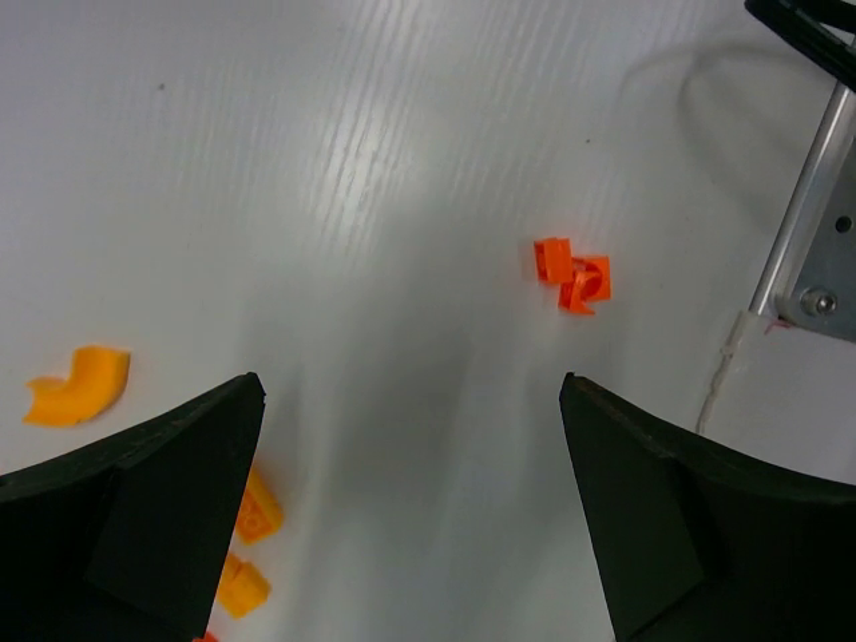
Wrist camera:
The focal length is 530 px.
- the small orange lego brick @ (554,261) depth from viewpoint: 7 in
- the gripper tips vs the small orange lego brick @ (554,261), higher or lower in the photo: lower
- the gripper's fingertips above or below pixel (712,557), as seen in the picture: above
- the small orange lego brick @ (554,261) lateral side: right
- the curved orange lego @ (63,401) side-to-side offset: left 5 in
